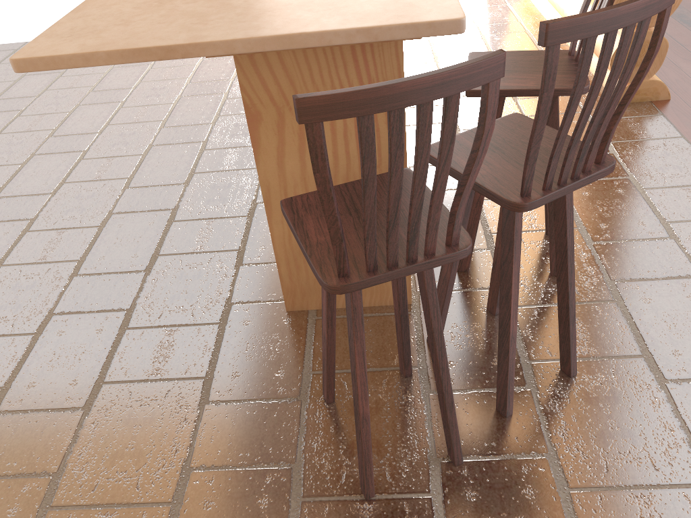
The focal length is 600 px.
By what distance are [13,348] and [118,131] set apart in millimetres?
2129

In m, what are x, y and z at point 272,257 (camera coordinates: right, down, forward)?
(-0.35, 0.00, 2.88)

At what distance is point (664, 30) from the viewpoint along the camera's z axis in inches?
55.0

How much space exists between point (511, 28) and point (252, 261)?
359cm

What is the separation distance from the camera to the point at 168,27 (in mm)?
1660

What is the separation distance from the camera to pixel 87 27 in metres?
1.73

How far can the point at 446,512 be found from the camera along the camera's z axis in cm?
179

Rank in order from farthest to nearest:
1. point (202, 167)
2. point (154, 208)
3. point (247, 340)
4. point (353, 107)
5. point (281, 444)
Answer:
point (202, 167), point (154, 208), point (247, 340), point (281, 444), point (353, 107)

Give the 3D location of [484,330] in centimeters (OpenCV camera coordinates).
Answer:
(55, 28, 237)

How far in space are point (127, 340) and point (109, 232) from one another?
90cm

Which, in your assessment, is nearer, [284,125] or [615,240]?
[284,125]

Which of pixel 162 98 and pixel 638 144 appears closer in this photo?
pixel 638 144

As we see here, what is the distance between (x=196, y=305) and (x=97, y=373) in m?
0.49

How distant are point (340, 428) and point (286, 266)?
69cm

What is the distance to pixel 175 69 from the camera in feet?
16.9

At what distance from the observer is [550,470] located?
1866 mm

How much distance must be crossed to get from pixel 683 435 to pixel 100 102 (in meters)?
4.47

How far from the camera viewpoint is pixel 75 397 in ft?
7.51

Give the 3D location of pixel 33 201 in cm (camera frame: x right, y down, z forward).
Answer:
(-184, -34, 354)

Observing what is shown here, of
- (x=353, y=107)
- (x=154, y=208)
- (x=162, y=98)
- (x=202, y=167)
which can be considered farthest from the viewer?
(x=162, y=98)

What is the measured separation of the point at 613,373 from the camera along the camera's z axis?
2.14 metres

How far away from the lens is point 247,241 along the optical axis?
3.01m

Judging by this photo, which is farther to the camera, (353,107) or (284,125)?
(284,125)
